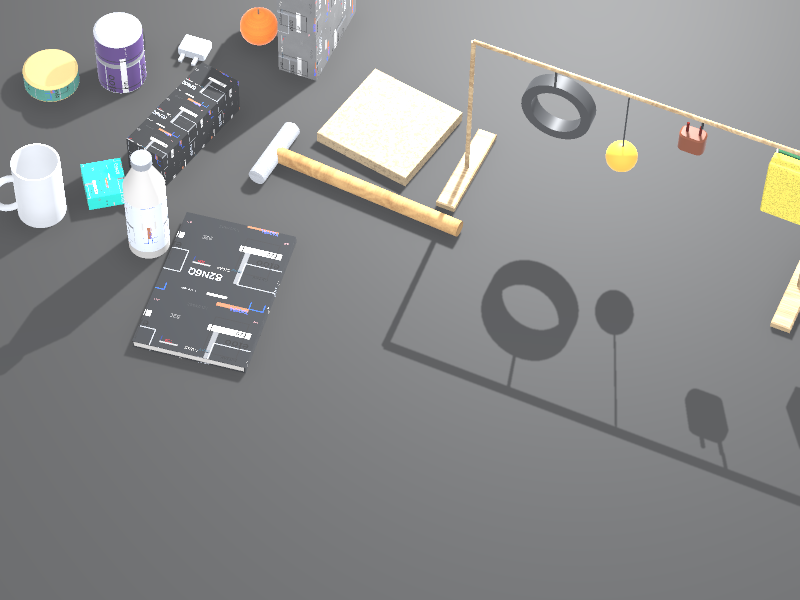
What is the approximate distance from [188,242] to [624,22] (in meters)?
0.810

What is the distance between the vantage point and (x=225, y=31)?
4.063 meters

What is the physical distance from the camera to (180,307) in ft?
12.188

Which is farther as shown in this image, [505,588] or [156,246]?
[156,246]

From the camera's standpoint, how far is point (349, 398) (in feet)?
11.941

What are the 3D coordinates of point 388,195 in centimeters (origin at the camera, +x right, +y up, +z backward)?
(-1.7, 15.5, -383.2)

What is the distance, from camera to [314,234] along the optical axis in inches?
150.30

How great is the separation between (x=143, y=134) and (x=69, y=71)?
19.9cm

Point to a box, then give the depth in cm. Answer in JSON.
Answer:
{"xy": [186, 120], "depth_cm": 386.2}

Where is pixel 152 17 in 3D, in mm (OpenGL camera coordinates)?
(-390, 445, -4079)

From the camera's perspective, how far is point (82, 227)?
381.9cm

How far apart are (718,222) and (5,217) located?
41.62 inches

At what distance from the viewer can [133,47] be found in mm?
3908

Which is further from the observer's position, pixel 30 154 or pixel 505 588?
pixel 30 154

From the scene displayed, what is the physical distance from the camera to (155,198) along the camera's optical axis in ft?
12.091

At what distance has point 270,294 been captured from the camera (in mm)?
3732

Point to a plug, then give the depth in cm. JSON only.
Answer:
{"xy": [194, 49], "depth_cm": 401.5}

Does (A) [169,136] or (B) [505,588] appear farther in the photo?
(A) [169,136]

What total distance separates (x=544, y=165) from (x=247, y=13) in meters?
0.527
